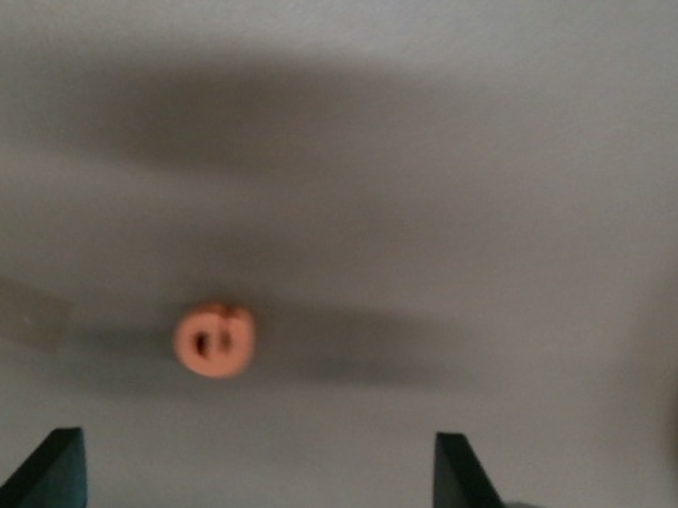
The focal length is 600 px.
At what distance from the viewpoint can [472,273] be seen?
0.210 metres

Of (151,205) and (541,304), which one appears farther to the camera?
(541,304)

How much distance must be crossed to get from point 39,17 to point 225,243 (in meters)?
0.090

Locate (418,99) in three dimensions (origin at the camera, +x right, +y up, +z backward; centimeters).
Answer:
(2.5, 4.9, -18.8)

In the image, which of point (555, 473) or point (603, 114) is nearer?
point (603, 114)

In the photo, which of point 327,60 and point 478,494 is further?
point 327,60

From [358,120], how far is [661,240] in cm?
11.3

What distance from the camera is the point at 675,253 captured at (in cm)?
21.2

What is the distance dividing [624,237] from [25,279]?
8.13 inches

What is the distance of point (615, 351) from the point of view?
0.224 meters

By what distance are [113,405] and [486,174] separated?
0.515 ft

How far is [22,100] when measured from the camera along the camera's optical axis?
17.9 centimetres

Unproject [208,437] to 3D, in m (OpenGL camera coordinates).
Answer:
(-0.049, -0.070, -0.226)

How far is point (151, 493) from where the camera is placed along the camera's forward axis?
0.232 meters

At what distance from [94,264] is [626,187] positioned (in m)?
0.181

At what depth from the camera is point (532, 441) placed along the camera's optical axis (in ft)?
0.773

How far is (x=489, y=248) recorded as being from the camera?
0.207 m

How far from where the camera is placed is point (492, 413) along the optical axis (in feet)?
0.755

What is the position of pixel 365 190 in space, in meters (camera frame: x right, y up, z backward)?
(0.009, 0.021, -0.197)

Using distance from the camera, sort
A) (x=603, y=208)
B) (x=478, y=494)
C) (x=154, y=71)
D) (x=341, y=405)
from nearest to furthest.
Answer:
1. (x=478, y=494)
2. (x=154, y=71)
3. (x=603, y=208)
4. (x=341, y=405)

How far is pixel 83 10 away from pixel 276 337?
0.124 metres

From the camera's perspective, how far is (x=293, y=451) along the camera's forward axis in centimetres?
23.0

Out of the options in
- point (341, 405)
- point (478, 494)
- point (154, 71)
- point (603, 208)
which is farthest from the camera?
point (341, 405)
